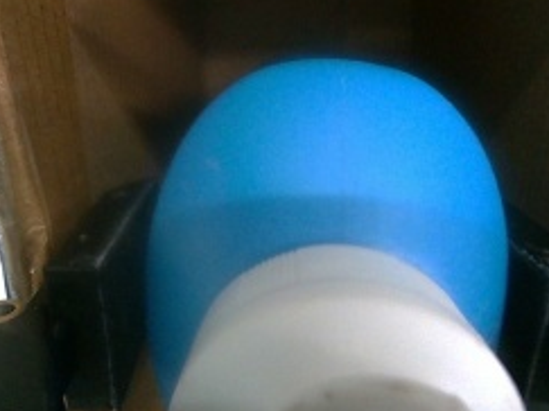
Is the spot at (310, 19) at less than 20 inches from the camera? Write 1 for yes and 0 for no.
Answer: 1
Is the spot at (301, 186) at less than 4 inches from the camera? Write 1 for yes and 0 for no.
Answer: 1
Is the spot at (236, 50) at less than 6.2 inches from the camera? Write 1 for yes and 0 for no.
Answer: 0
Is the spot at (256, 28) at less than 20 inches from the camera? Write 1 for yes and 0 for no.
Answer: 1
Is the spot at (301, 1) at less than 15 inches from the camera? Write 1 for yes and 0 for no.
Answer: 1
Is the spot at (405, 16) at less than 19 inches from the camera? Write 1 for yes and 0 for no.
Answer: 1
